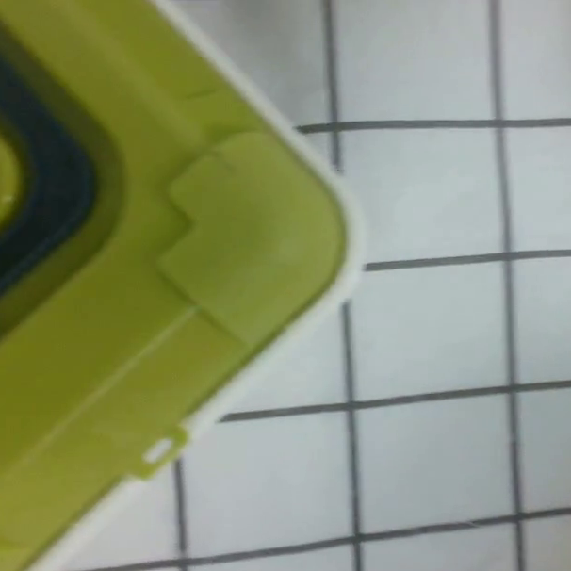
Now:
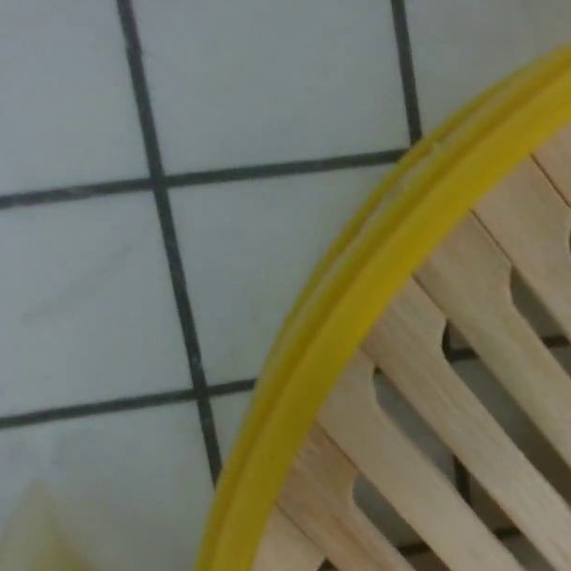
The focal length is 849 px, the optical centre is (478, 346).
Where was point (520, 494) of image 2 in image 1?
out of view
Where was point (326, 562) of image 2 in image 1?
out of view
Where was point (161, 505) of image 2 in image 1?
out of view
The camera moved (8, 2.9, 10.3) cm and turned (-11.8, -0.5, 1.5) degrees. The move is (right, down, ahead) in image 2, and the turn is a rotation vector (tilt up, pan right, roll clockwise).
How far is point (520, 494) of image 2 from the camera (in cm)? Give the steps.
Same point in image 1: out of view, so can't triangulate
Estimated depth ≈ 15.2 cm
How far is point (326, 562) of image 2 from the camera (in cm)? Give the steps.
Same point in image 1: out of view, so can't triangulate
Estimated depth ≈ 15.8 cm
